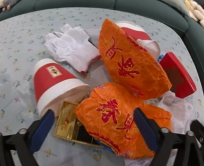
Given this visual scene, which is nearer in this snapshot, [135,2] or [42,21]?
[42,21]

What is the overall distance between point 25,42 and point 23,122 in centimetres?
23.1

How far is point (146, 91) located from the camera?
13.2 cm

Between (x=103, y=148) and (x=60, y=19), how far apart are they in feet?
1.242

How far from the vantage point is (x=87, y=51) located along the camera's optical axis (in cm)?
20.0

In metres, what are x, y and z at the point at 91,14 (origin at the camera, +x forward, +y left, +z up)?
(0.307, 0.032, 0.240)

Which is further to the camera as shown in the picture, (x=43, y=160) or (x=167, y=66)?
(x=167, y=66)

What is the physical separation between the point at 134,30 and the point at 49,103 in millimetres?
195

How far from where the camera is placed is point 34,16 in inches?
12.13

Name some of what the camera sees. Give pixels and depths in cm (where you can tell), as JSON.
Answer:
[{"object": "flowered tablecloth", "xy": [0, 64]}, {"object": "gold box", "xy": [67, 123], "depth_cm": 13.2}, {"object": "red box", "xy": [177, 78], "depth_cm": 15.8}, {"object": "white glove", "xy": [69, 47], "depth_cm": 20.9}]

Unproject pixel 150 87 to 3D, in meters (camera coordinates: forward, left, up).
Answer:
(0.124, -0.063, -0.007)

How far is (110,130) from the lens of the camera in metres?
0.115

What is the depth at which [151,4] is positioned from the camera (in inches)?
23.43

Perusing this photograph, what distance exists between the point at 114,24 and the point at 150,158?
198 millimetres

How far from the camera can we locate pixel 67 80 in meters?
0.134

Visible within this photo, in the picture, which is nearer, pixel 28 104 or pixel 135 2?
pixel 28 104

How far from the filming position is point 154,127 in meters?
0.076

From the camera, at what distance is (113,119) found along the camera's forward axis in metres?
0.122
